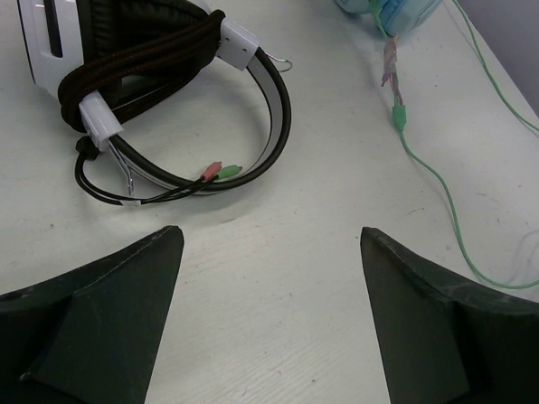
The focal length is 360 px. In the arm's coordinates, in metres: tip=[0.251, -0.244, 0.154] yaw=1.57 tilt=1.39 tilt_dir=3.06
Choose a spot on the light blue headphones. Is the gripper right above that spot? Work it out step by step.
Light blue headphones: pixel (409, 4)
Where the gripper would land: (200, 298)
Offset right in the picture ≈ 0.203 m
Offset up in the picture ≈ 0.362 m
Picture right, in the arm's axes = (cos(yaw), sin(yaw)) = (cos(1.57), sin(1.57)) = (0.001, 1.000)
Picture up, in the arm's axes = (-sin(yaw), cos(yaw)) = (-1.000, 0.001)
Move = offset right * picture right + offset up * picture up = 0.203 * (0.001, 1.000) + 0.362 * (-1.000, 0.001) = (-0.362, 0.203) m
New position = tip + move = (0.251, -0.244) + (-0.362, 0.203) = (-0.111, -0.041) m
Distance to move = sqrt((-0.362)^2 + 0.203^2) = 0.415 m
Lined up (within 0.02 m)? 0.415 >= 0.02, so no
